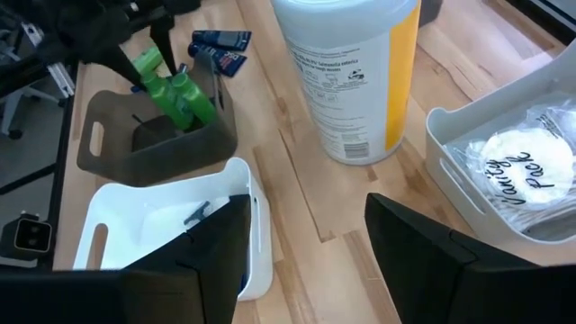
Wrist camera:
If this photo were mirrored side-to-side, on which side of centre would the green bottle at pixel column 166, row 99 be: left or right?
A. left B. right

B

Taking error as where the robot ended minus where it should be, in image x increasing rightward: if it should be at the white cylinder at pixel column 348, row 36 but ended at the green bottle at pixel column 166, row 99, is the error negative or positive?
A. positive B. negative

B

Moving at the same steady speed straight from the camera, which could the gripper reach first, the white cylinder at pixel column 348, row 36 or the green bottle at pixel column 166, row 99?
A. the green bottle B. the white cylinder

B

